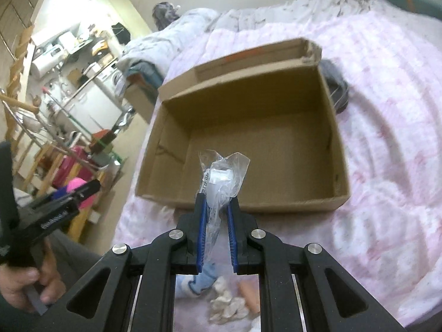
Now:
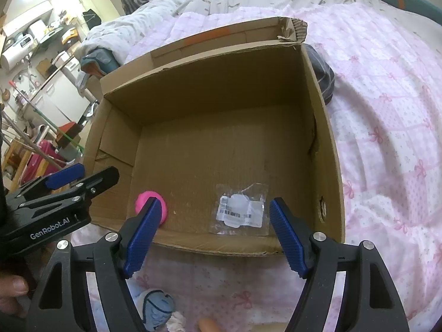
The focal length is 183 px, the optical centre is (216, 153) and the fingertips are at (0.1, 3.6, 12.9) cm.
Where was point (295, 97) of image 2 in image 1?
[315, 106]
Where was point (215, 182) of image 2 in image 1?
[255, 171]
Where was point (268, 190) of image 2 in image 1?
[296, 176]
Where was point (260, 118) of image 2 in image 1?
[289, 122]
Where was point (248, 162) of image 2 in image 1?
[281, 156]
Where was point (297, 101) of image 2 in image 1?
[318, 109]
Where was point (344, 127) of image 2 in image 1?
[357, 127]
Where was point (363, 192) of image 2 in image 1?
[373, 178]
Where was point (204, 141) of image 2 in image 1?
[245, 141]
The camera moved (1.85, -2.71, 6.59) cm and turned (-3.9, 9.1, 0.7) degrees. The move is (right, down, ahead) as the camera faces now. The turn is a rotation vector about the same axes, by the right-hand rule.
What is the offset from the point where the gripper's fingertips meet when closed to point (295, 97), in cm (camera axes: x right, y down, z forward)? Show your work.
Same point in image 1: (315, 106)
Lens distortion: too large to triangulate
Depth ≈ 21.7 cm
Right of the camera ≈ 10.3 cm
Down from the camera ≈ -7.4 cm
Offset = (right, down, depth) − fingertips = (10.3, -7.4, 21.7) − (0.1, 3.6, 12.9) = (10.2, -11.0, 8.8) cm
Would closing now pinch that exact spot? no
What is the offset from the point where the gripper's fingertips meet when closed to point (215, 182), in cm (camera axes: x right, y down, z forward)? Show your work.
Same point in image 1: (255, 171)
Lens distortion: small
Corrected for the turn = (255, 171) rotated by (3.9, -9.1, -0.7) degrees = (225, 158)
Disparity in y = 158 − 182 = -24 px
Pixels from centre = 158 − 153 = 5 px
Depth = (focal length × move down − pixels from centre × move ahead) ÷ disparity = (183 × (-2.71) − 5 × 6.59) ÷ (-24) = (-495.93 − 32.95) ÷ (-24) = -528.88 ÷ (-24) = 22.0 cm
Right of the camera = (x − centre x) × depth ÷ focal length = (215 − 216) × 22.0 ÷ 183 = -0.1 cm
Down from the camera = (y − centre y) × depth ÷ focal length = (182 − 153) × 22.0 ÷ 183 = 3.5 cm
Offset = (right, down, depth) − fingertips = (-0.1, 3.5, 22.0) − (0.1, 3.6, 12.9) = (-0.2, -0.1, 9.1) cm
Would closing now pinch that exact spot? no
